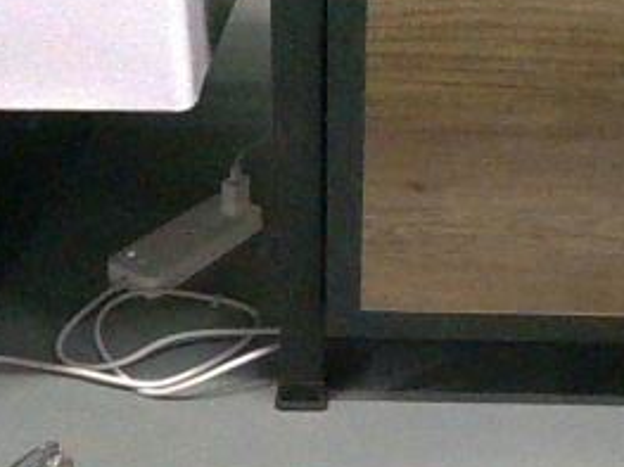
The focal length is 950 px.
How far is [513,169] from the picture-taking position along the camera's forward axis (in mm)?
778

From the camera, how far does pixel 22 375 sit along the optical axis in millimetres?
963

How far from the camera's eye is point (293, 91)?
73.3cm

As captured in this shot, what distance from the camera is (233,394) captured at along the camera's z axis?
927 mm

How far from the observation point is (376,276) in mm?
844

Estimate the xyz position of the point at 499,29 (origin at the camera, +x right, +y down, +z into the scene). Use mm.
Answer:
(142, -154, 718)

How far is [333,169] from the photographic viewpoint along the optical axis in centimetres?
77.9

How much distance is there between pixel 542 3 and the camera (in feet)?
2.315

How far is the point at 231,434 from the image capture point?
88.0cm

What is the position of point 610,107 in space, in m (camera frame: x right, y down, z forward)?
(0.237, -0.099, 0.743)

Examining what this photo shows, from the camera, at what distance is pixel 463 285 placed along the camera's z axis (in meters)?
0.843
